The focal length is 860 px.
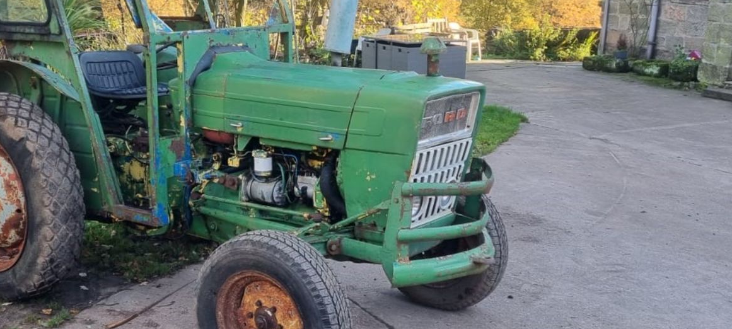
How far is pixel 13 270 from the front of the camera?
459cm

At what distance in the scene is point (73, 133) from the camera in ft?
15.9

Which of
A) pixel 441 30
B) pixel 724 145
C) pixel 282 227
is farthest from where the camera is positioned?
pixel 441 30

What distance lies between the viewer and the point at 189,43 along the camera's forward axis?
4.40 meters

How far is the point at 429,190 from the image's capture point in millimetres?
3934

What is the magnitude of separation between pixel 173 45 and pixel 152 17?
1.02ft

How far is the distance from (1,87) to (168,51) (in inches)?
44.9

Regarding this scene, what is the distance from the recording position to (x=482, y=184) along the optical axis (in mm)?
4142

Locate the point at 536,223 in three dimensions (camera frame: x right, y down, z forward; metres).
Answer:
(1.31, 0.46, 6.88)

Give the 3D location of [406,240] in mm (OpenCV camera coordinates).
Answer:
(180, 345, 3954)

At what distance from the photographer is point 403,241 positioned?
3948mm

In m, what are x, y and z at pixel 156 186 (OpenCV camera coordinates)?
(-1.12, 0.12, 4.49)

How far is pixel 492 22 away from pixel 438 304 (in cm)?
1774

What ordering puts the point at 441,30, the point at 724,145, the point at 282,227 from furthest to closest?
the point at 441,30, the point at 724,145, the point at 282,227

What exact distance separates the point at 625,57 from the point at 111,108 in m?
13.7

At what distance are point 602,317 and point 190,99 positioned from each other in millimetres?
2636

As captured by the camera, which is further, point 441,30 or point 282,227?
point 441,30

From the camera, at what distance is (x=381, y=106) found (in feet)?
13.1

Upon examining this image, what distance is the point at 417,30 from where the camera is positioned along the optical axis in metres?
18.3

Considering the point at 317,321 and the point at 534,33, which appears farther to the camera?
the point at 534,33

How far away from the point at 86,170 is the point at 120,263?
84 centimetres

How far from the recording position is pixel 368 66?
12027 millimetres

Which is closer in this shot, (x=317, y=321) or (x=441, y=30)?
(x=317, y=321)
